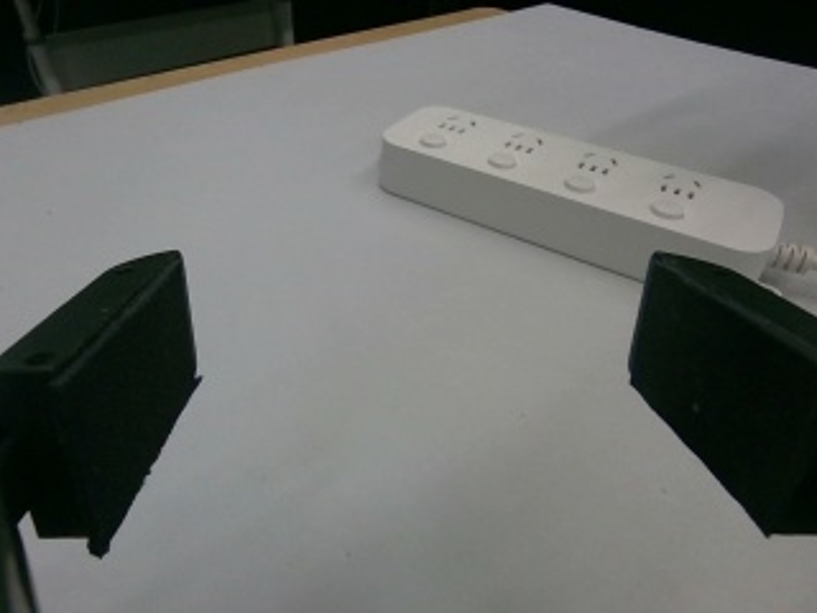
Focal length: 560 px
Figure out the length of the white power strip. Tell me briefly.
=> Best guess, 0.194 metres.
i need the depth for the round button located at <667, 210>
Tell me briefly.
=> About 0.259 metres from the camera.
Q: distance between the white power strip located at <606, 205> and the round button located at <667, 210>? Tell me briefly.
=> ~0.027 metres
